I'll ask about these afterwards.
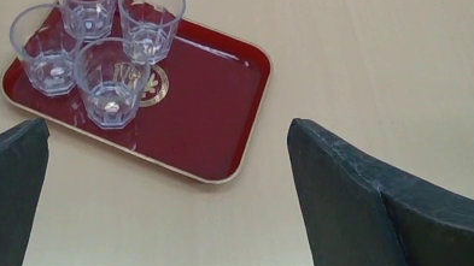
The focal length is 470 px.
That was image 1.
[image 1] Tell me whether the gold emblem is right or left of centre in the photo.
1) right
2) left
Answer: 2)
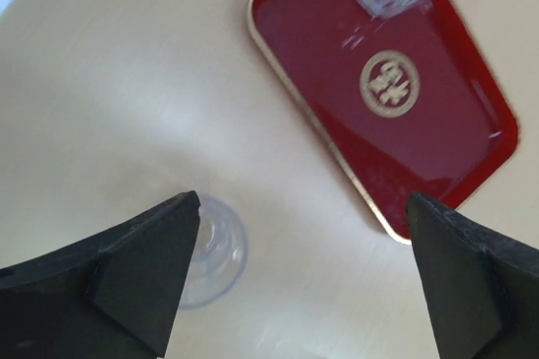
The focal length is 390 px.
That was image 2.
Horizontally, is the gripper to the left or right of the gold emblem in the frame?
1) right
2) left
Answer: 2)
